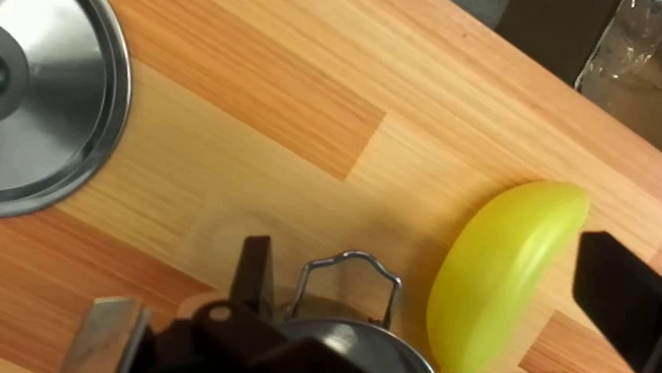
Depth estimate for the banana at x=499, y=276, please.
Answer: 20.6cm.
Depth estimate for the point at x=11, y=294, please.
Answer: 20.3cm.
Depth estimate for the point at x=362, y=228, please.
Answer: 21.8cm.
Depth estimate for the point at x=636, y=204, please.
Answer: 23.3cm.
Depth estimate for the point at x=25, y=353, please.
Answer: 20.8cm.
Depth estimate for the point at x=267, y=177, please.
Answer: 20.8cm.
